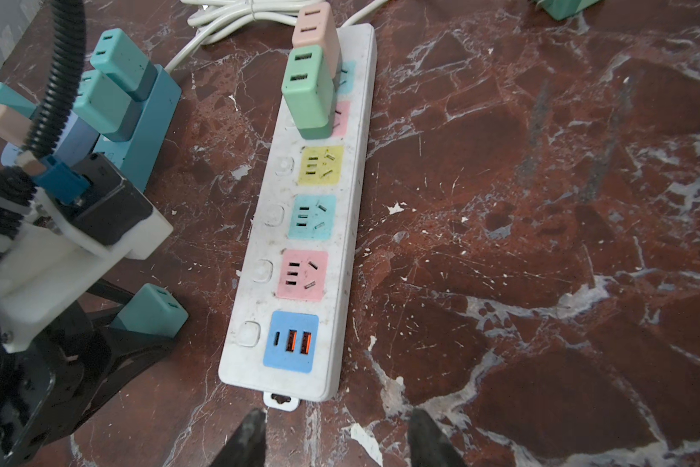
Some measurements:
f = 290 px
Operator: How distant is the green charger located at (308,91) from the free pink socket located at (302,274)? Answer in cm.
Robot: My estimate is 11.6 cm.
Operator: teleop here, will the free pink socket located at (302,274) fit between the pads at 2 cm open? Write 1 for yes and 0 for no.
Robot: 0
